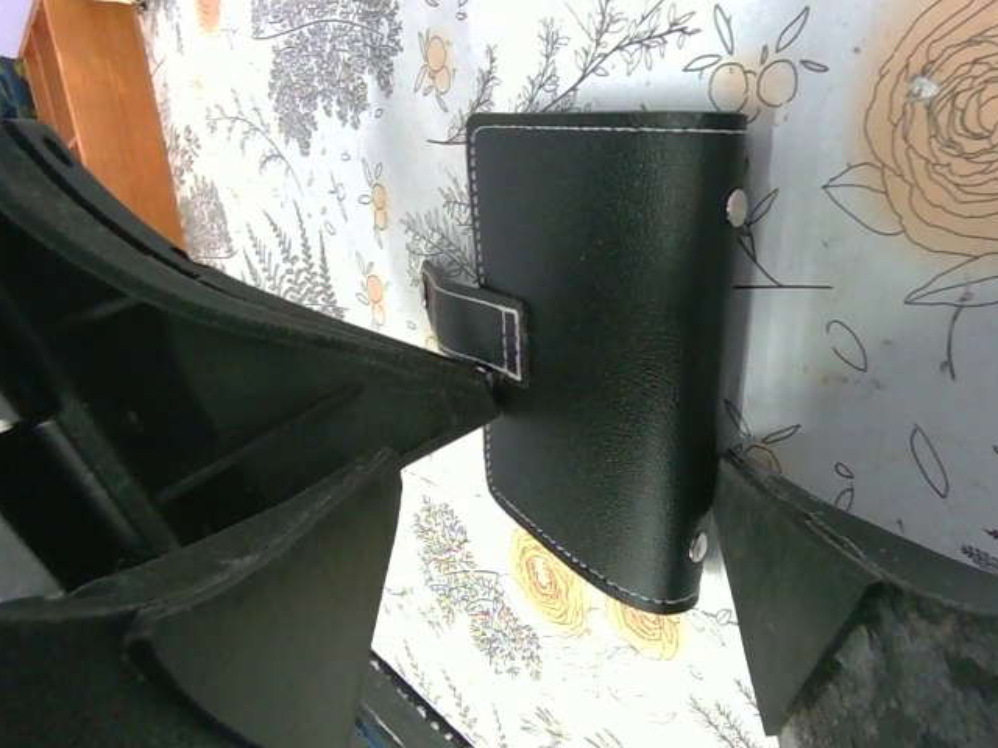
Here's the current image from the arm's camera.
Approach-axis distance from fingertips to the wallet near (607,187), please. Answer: 3.1 cm
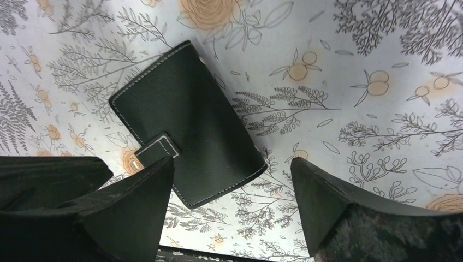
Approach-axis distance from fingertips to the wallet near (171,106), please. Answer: 3.7 cm
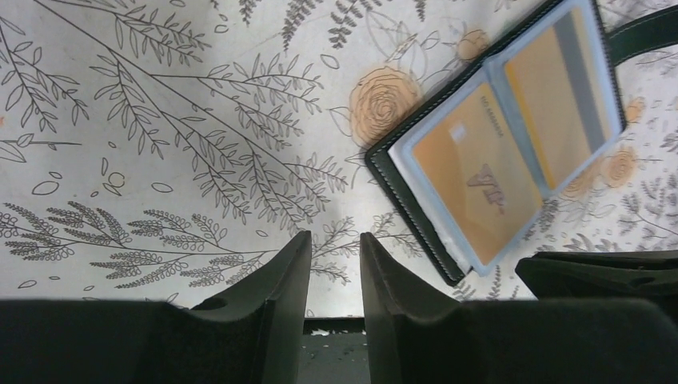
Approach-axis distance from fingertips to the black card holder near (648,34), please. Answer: 12.3 cm
